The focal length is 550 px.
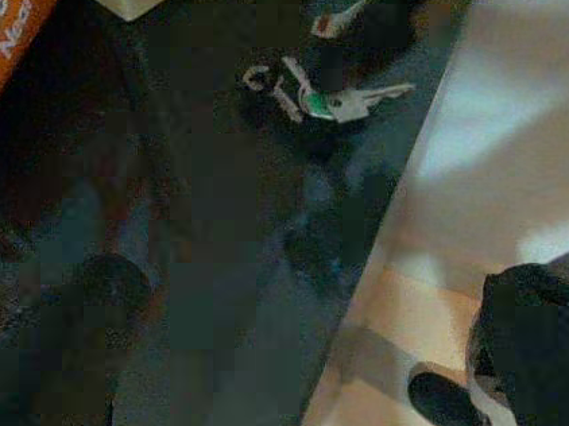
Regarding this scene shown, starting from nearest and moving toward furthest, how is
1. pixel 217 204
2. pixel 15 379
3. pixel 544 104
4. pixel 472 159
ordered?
pixel 15 379
pixel 217 204
pixel 544 104
pixel 472 159

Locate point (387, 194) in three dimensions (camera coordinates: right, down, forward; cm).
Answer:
(4.8, -0.8, 26.0)

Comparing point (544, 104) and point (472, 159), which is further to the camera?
point (472, 159)

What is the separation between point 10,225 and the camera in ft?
0.852

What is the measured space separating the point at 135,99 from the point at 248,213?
0.313 feet

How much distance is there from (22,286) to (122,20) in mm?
169

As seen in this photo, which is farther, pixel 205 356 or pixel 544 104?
pixel 544 104

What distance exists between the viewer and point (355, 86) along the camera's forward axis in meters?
0.291

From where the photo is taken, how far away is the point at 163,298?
0.239 m

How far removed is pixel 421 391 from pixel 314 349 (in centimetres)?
57.4

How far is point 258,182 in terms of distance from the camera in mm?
267

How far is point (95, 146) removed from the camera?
281 mm

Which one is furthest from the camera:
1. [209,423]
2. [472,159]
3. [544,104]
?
[472,159]

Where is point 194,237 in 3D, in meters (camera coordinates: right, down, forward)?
(-0.042, 0.012, 0.254)

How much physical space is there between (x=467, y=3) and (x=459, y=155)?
36.1 cm

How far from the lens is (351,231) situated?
0.252m

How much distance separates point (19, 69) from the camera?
0.308 metres

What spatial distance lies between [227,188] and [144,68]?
3.69 inches

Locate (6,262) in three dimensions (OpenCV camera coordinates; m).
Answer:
(-0.131, 0.023, 0.251)

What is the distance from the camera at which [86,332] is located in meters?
0.075

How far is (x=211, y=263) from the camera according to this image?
24.7 cm

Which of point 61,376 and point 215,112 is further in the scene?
point 215,112

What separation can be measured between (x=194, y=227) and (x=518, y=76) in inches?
15.69
